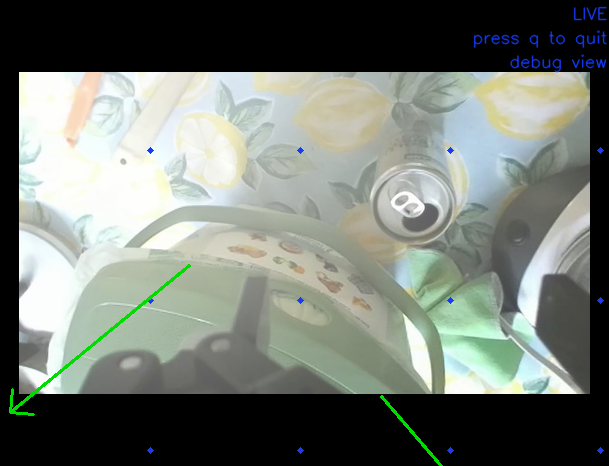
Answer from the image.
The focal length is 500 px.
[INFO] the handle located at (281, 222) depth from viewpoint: 42.6 centimetres.
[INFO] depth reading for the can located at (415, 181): 31.8 centimetres.
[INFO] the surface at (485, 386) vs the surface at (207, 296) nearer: The surface at (207, 296).
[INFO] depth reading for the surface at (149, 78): 48.2 centimetres.
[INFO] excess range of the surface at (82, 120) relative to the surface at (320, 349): 19.8 centimetres.
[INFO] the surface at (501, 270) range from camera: 46.4 centimetres.
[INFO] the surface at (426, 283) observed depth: 49.1 centimetres.
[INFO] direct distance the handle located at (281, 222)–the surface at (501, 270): 21.0 centimetres.
